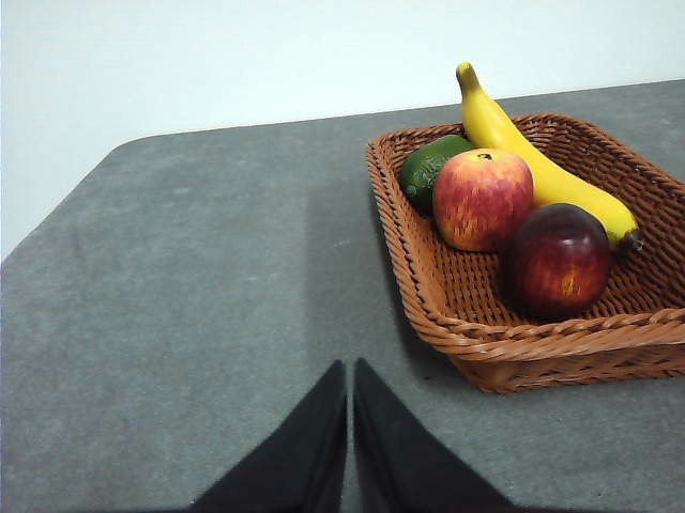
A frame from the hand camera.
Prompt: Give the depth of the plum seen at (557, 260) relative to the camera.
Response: In this image, the depth of the plum seen at (557, 260) is roughly 26.4 centimeters.

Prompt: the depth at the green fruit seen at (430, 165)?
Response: The green fruit seen at (430, 165) is at a depth of 38.7 centimeters.

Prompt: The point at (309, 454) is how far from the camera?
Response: In camera coordinates, the point at (309, 454) has a depth of 7.9 centimeters.

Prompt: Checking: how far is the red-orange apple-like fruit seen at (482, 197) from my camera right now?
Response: From the viewpoint of this photo, the red-orange apple-like fruit seen at (482, 197) is 32.2 centimeters away.

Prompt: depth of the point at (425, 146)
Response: Measured from the camera, the point at (425, 146) is 40.4 centimeters away.

